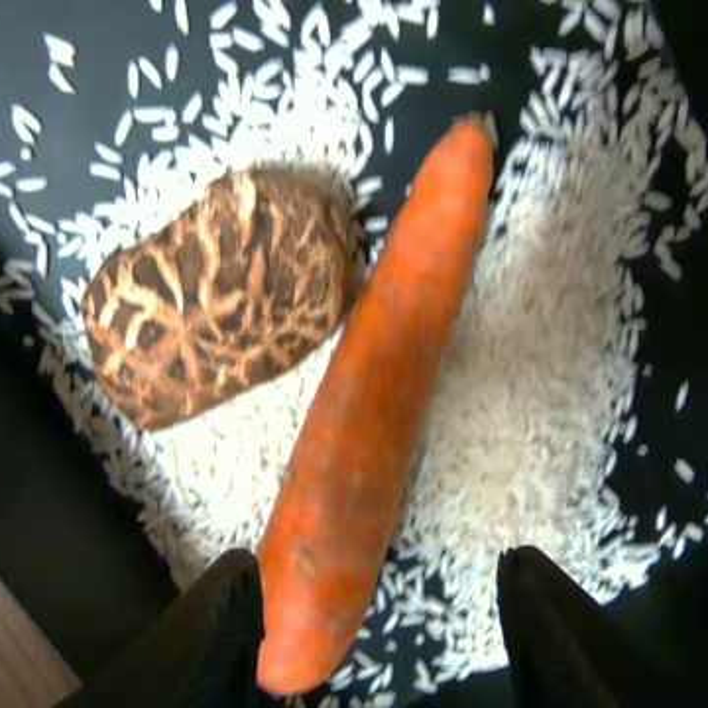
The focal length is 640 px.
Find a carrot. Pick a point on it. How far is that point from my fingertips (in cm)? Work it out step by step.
Where the fingertips would meet: pixel (375, 581), depth: about 9.5 cm
Carrot: pixel (341, 498), depth: about 13.6 cm
Forward = object depth - fingertip depth = 13.6 - 9.5 = 4.1 cm
Right of the fingertips: about -0.8 cm
Down from the fingertips: about -0.3 cm
Straight-line distance = sqrt(forward^2 + right^2 + down^2) = sqrt(4.1^2 + (-0.8)^2 + (-0.3)^2) = 4.2 cm
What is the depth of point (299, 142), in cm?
14.4
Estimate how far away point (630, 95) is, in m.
0.151
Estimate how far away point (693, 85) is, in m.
0.151
